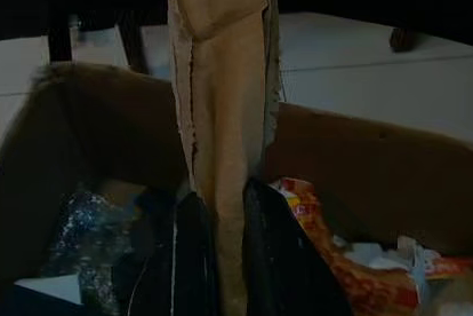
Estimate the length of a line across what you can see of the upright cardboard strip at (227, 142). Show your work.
True size: about 2.2 cm
Edges: (183, 146), (271, 140)
Size in the image = sqrt((271 - 183)^2 + (146 - 140)^2) = 88 px
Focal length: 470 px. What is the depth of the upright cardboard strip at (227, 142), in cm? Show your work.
Distance from the camera = focal length * true size / size in the image = 470 * 2.2 / 88 = 11.8 cm
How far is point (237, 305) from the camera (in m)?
0.084
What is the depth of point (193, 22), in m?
0.131
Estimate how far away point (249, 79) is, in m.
0.113
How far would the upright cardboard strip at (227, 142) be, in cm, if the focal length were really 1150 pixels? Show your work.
Distance from the camera = focal length * true size / size in the image = 1150 * 2.2 / 88 = 28.8 cm
